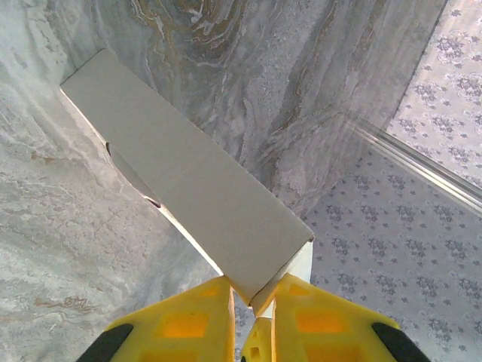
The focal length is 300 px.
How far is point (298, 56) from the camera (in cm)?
26.0
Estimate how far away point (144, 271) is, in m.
0.299
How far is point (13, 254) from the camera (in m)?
0.173
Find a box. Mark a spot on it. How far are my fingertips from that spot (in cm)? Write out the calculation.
Where the fingertips would meet: pixel (248, 292), depth ≈ 9.3 cm
Box: pixel (248, 235), depth ≈ 9.2 cm
Ahead = object depth - fingertip depth = 9.2 - 9.3 = -0.1 cm
Right of the fingertips ≈ 0.0 cm
Down from the fingertips ≈ -1.8 cm
Total distance = √(ahead² + right² + down²) = √((-0.1)² + 0.0² + (-1.8)²) = 1.8 cm
